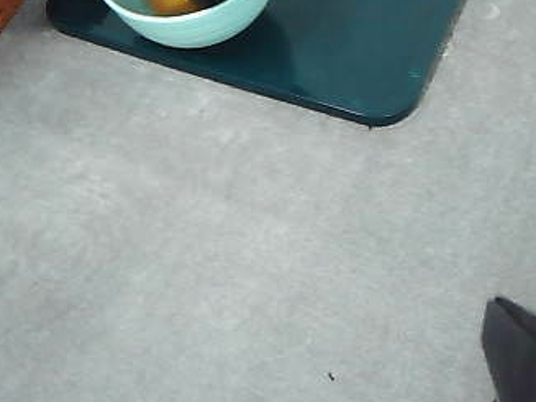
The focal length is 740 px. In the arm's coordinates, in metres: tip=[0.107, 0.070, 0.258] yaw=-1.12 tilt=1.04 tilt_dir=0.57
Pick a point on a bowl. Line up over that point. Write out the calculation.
Bowl: pixel (215, 18)
Where the gripper would land: below the picture
Error right in the picture ≈ -0.035 m
Error up in the picture ≈ 0.275 m
Picture right, in the arm's axes = (cos(yaw), sin(yaw)) = (cos(-1.12), sin(-1.12)) = (0.436, -0.900)
Picture up, in the arm's axes = (-sin(yaw), cos(yaw)) = (0.900, 0.436)
Move = error right · picture right + error up · picture up = -0.035 · (0.436, -0.900) + 0.275 · (0.900, 0.436) = (0.232, 0.151) m
Target = tip + move = (0.107, 0.070) + (0.232, 0.151) = (0.339, 0.221) m
Length of the move = √(0.232² + 0.151²) = 0.277 m
Lined up already (within 0.02 m)? 0.277 ≥ 0.02, so no
